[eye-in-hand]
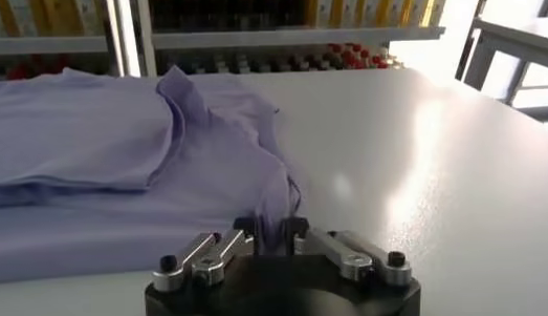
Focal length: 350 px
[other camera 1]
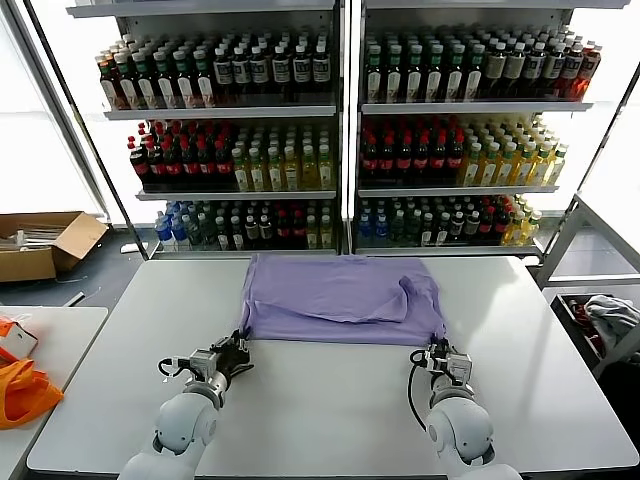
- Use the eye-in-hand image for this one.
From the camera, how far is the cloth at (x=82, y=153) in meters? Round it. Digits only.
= 0.28
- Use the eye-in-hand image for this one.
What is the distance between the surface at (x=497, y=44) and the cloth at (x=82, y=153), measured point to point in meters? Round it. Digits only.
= 0.97
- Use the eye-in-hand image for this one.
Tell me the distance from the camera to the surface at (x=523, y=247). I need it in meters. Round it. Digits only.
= 0.23
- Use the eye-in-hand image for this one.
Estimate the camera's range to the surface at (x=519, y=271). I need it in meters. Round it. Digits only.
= 0.21
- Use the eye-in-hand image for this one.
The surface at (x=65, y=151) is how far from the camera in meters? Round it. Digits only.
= 0.28
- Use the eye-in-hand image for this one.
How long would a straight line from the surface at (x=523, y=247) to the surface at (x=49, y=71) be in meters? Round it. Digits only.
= 1.15
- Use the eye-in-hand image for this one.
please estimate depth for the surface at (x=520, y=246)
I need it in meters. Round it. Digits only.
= 0.23
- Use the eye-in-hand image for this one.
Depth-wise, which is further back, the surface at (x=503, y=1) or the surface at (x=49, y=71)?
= surface at (x=503, y=1)
